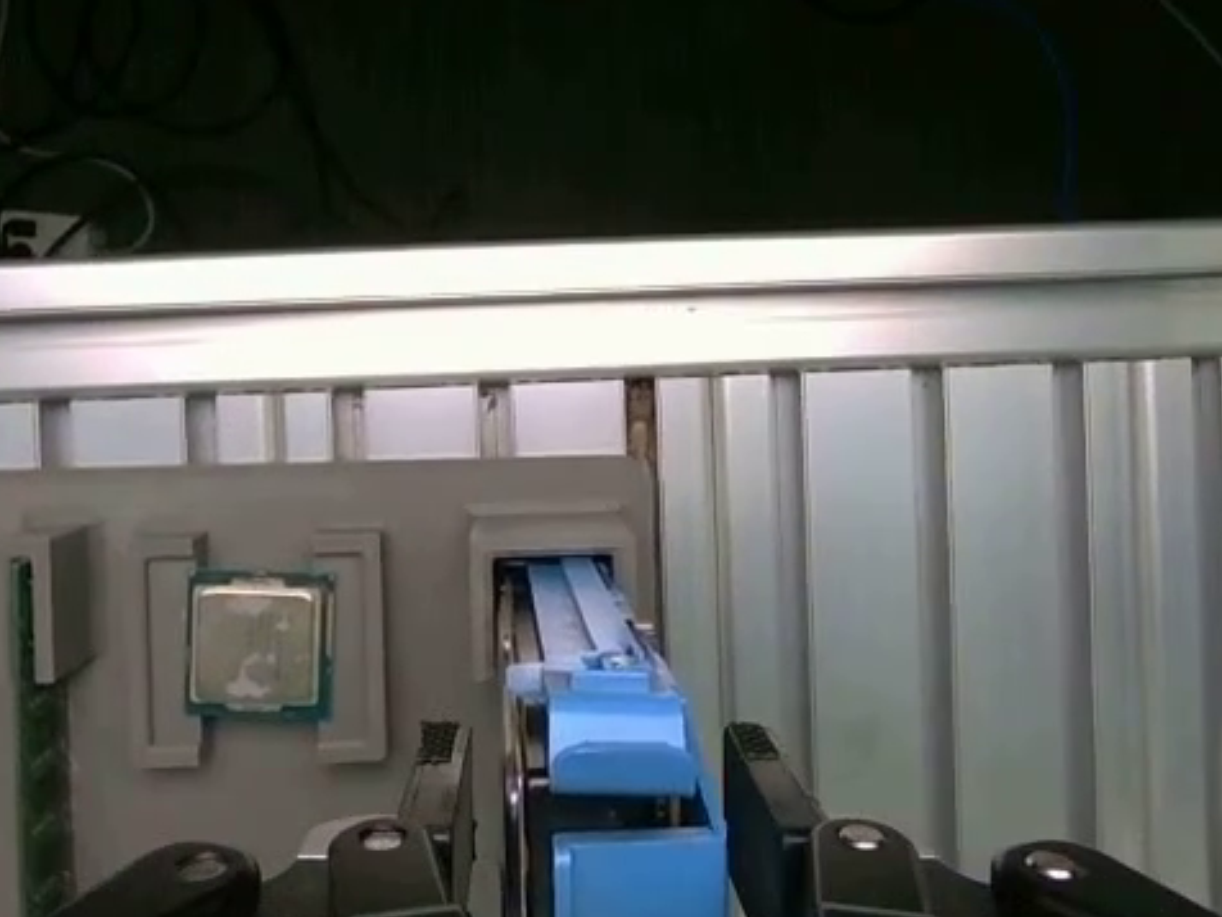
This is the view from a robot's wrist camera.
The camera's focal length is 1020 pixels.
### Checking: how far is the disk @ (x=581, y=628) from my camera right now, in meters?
roughly 0.176 meters

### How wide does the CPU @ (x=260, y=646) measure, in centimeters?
roughly 3.6 centimeters

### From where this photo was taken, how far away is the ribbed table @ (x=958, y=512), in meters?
roughly 0.280 meters

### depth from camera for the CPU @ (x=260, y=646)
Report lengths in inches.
roughly 10.0 inches

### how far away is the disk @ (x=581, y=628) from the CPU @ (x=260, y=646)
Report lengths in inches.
roughly 4.4 inches

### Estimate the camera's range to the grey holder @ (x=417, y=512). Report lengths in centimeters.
roughly 26.7 centimeters

